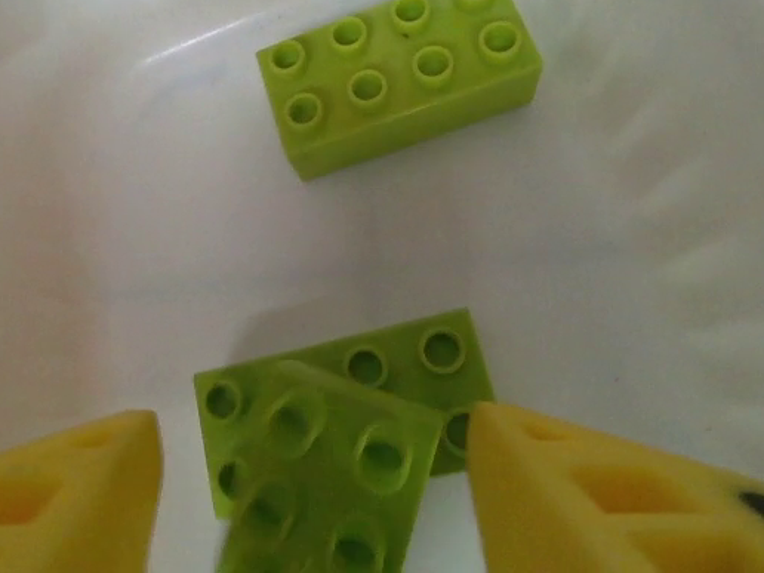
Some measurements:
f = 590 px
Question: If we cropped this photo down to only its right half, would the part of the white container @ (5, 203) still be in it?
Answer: no

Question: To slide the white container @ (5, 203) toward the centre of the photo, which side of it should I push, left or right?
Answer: left

